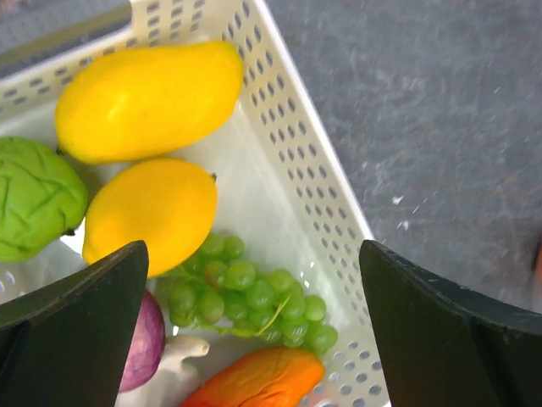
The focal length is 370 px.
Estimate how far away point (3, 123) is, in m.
0.23
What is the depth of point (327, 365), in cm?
28.9
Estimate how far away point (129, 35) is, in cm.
20.5
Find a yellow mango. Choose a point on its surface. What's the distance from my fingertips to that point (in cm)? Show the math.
Where the fingertips would meet: pixel (253, 250), depth ≈ 14.9 cm
Yellow mango: pixel (151, 97), depth ≈ 20.6 cm
Ahead = object depth − fingertip depth = 20.6 − 14.9 = 5.7 cm
Right of the fingertips ≈ -5.8 cm
Down from the fingertips ≈ -7.9 cm
Straight-line distance = √(ahead² + right² + down²) = √(5.7² + (-5.8)² + (-7.9)²) = 11.3 cm
